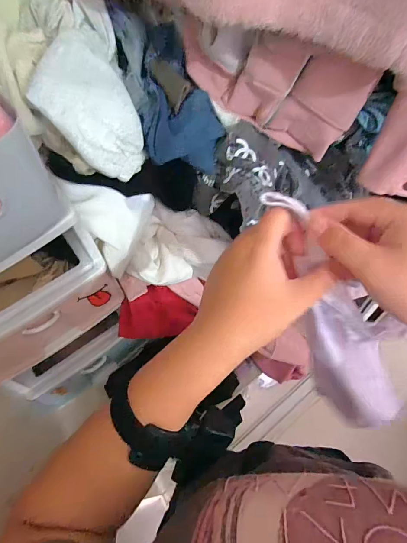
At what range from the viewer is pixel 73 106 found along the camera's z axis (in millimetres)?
404

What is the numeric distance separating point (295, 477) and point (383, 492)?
5.8cm

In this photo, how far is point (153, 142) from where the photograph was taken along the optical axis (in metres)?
0.464

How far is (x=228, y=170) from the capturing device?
0.473 meters

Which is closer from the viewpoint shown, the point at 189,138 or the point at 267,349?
the point at 189,138

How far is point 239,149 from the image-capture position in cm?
43.9

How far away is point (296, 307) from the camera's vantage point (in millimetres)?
252

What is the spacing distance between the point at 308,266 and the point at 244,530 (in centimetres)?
19.5

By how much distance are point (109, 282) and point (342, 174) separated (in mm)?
431

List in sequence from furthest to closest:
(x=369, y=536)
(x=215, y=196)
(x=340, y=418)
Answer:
(x=215, y=196) → (x=340, y=418) → (x=369, y=536)

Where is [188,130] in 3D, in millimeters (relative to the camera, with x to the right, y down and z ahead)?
(-21, -199, 445)

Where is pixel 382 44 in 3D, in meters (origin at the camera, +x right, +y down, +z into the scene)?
(0.171, -0.216, 0.299)

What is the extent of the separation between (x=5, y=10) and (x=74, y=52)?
180mm

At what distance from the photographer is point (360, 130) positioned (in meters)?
0.595

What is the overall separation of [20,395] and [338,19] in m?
0.689

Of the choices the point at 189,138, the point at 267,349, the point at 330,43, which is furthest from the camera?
the point at 267,349

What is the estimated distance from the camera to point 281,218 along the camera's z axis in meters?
0.263

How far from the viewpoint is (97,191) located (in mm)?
458

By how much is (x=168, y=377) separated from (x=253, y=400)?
98.3 cm

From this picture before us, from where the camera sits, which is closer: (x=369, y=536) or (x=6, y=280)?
(x=369, y=536)

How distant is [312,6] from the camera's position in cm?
30.1

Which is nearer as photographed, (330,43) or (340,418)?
(330,43)

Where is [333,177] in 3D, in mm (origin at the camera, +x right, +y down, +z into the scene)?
(216, -156, 521)
